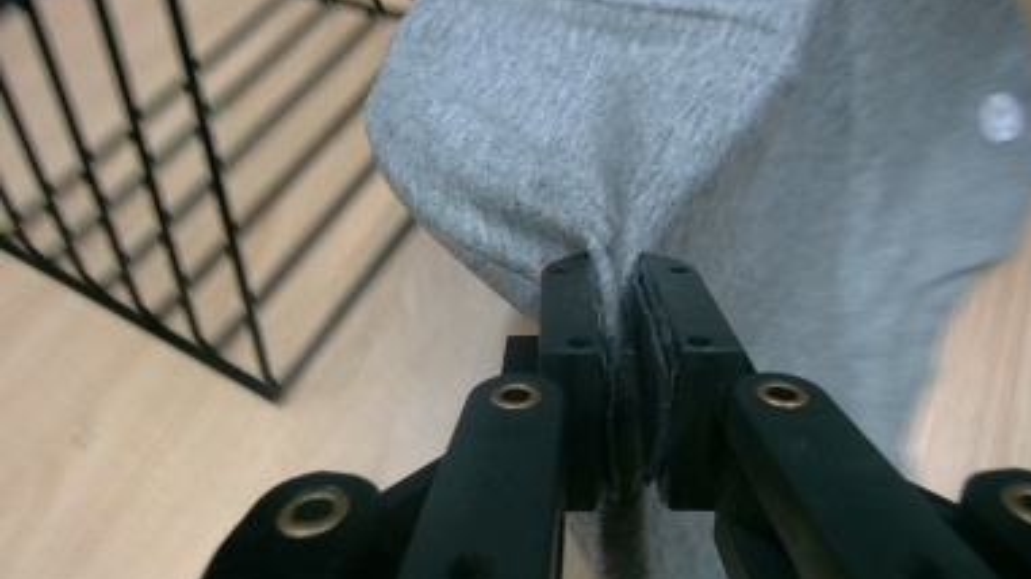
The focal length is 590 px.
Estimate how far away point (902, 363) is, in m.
0.182
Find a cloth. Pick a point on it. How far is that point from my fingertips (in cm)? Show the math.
Where the fingertips would meet: pixel (626, 324), depth ≈ 11.2 cm
Cloth: pixel (650, 155), depth ≈ 13.1 cm
Ahead = object depth - fingertip depth = 13.1 - 11.2 = 1.9 cm
Right of the fingertips ≈ 0.7 cm
Down from the fingertips ≈ -3.7 cm
Straight-line distance = sqrt(ahead^2 + right^2 + down^2) = sqrt(1.9^2 + 0.7^2 + (-3.7)^2) = 4.2 cm
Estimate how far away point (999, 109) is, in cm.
22.8
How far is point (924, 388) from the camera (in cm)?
18.2
